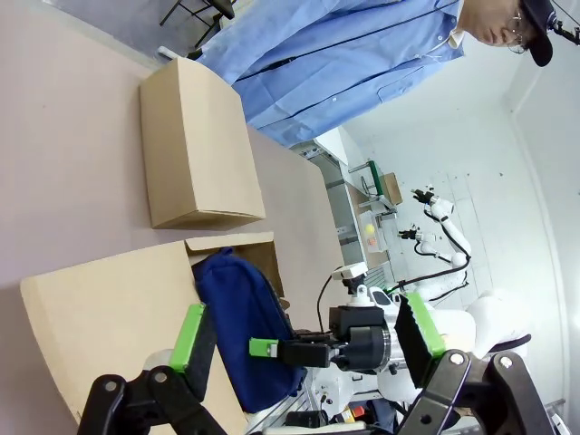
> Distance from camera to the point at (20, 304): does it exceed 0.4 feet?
Yes.
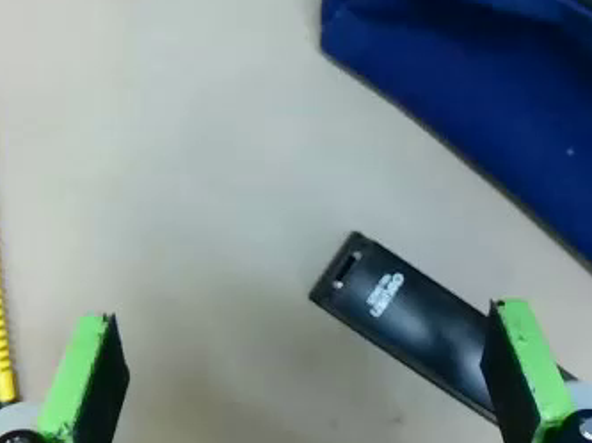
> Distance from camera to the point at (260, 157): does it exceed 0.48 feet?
Yes.
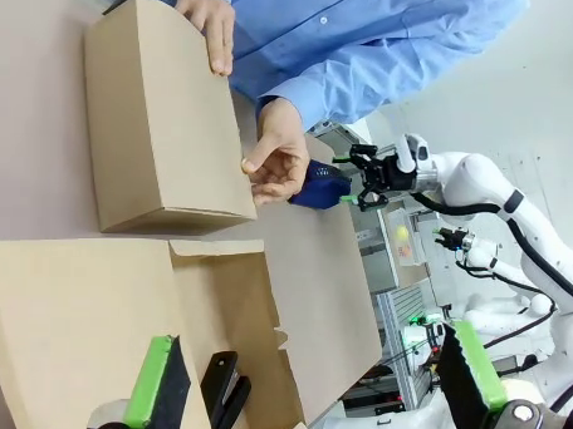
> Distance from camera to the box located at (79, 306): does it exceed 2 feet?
No.
